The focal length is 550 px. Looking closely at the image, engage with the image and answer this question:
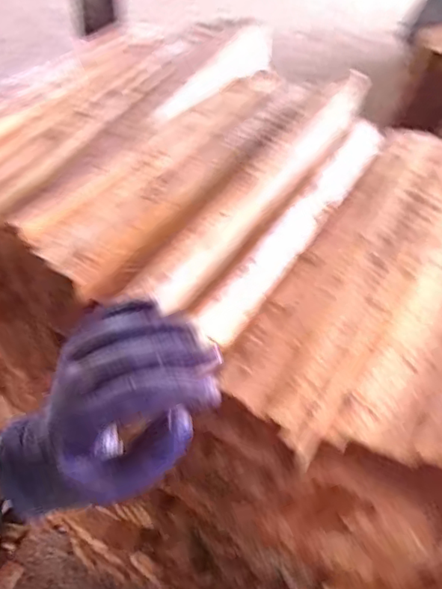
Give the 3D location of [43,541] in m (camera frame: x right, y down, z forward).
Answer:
(-0.483, 0.674, 1.395)

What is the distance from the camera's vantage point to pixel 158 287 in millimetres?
455

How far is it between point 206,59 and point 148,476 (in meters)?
0.60

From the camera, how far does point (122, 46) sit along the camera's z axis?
771 millimetres

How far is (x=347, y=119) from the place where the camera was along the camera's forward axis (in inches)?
29.28

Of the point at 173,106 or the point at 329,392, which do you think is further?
the point at 173,106

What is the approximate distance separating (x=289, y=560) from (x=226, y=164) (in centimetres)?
46.6

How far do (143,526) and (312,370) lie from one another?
609 millimetres

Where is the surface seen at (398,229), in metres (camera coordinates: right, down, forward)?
(0.190, -0.068, 0.623)

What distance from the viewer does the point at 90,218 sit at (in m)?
0.51

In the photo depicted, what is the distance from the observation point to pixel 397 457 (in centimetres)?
44.7

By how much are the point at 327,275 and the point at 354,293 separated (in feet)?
0.11

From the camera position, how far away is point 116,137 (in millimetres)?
632

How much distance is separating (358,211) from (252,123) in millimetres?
160

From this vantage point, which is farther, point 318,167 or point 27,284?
point 318,167

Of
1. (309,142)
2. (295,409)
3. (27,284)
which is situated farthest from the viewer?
(309,142)

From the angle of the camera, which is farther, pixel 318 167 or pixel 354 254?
pixel 318 167

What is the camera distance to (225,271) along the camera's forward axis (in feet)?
1.73

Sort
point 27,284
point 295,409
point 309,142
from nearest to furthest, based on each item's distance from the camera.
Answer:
point 295,409
point 27,284
point 309,142

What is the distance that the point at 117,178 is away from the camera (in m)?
0.56

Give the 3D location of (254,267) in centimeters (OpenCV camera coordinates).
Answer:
(3.2, -2.5, 55.4)

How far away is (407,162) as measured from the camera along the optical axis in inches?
28.15

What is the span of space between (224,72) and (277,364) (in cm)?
45.9
